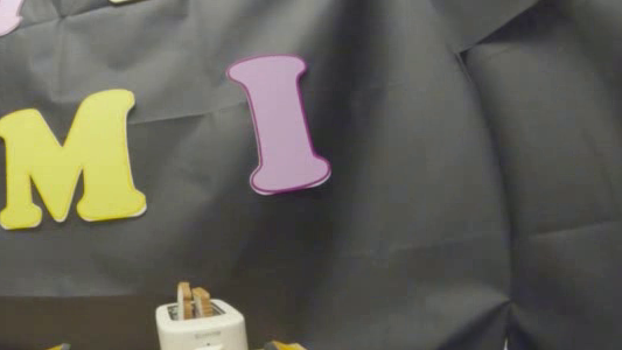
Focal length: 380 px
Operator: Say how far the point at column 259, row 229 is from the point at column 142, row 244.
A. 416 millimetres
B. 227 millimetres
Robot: B
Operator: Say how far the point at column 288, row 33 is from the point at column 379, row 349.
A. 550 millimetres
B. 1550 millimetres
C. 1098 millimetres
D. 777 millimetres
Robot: D
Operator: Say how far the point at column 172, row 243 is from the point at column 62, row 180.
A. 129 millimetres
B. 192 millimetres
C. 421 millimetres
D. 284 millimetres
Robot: D
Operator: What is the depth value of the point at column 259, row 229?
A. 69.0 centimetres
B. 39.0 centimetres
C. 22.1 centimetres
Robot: A
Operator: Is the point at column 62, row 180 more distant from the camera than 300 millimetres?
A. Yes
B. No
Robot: A
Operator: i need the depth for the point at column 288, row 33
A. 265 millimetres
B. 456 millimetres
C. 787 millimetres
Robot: C
